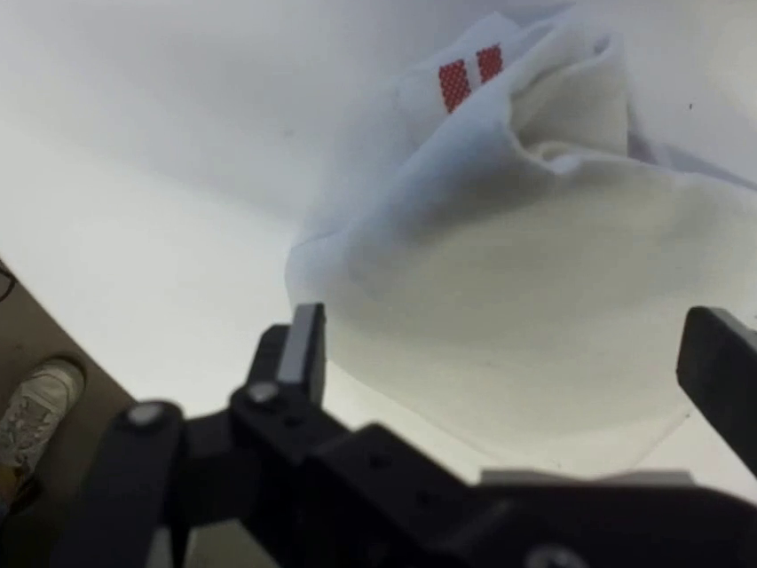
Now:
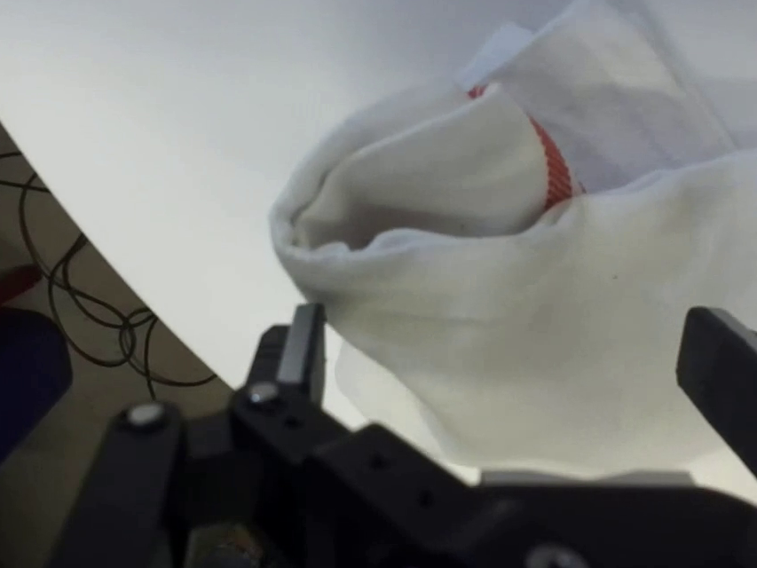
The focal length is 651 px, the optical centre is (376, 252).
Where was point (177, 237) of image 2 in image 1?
out of view
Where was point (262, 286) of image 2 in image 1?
[85, 186]
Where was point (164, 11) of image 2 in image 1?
out of view
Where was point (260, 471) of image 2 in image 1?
on the gripper
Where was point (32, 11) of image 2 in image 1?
out of view
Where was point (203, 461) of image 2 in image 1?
on the gripper
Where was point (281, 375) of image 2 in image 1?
on the gripper
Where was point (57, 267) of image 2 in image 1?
out of view
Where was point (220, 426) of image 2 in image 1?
on the gripper
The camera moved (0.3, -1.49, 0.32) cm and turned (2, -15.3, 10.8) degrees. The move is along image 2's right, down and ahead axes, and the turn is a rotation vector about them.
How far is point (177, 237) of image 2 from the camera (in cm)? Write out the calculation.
In image 1: out of view, so can't triangulate
Estimated depth ~ 26.2 cm
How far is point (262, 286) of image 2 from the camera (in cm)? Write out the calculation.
In image 1: (85, 186)
Lens distortion: small
Corrected for the turn = (85, 186) rotated by (-2, 15.3, -10.8) degrees = (270, 249)
Disparity in y = 249 - 286 = -37 px
Pixels from centre = 249 - 252 = -3 px
Depth = (focal length * move down - pixels from centre * move ahead) / disparity = (651 * (-1.49) - (-3) * 0.32) / (-37) = (-969.99 - (-0.96)) / (-37) = -969.03 / (-37) = 26.2 cm
